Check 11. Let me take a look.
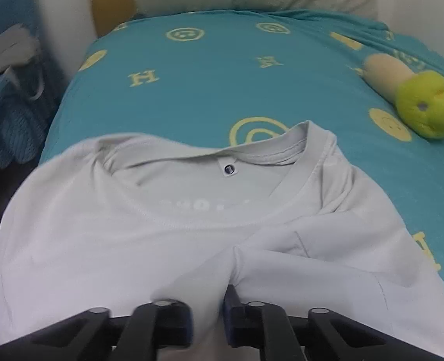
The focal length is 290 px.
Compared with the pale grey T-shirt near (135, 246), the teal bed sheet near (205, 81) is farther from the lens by 18 cm.
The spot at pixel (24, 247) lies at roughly 16 cm from the camera.
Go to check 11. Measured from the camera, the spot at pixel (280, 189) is 20 cm away.
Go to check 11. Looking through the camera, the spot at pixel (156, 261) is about 15 cm away.
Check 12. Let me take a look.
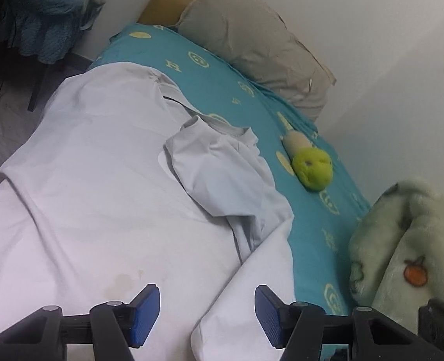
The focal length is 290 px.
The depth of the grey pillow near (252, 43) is 99 cm.
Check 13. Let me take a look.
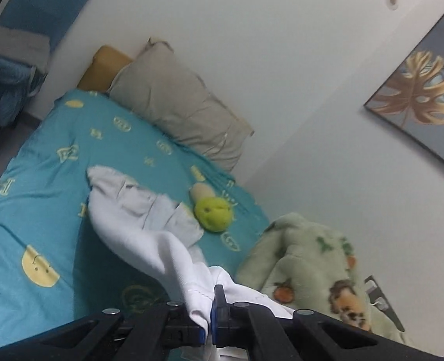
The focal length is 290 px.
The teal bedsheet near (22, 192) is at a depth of 47 cm.
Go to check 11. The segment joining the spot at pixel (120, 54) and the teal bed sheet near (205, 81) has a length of 18 cm.
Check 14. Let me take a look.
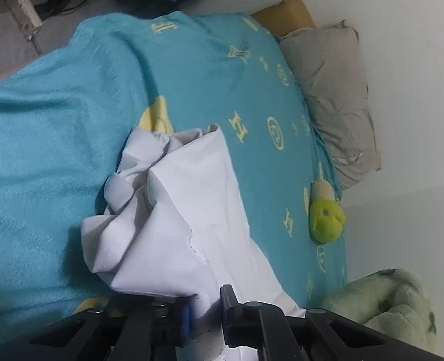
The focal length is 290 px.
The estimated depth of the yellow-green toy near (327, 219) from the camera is 73 cm.
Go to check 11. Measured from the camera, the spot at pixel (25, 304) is 13 cm away.
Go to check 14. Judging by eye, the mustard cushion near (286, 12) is 98 cm from the camera.
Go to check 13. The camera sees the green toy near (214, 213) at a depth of 90 cm.
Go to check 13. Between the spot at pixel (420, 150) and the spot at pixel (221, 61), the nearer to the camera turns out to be the spot at pixel (420, 150).
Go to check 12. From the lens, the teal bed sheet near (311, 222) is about 61 cm away.
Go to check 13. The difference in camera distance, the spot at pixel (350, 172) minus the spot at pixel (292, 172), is -29 cm.
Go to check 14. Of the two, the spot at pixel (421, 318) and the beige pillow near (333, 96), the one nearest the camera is the spot at pixel (421, 318).
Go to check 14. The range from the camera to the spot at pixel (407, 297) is 45 cm.
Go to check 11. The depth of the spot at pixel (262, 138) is 26 cm.
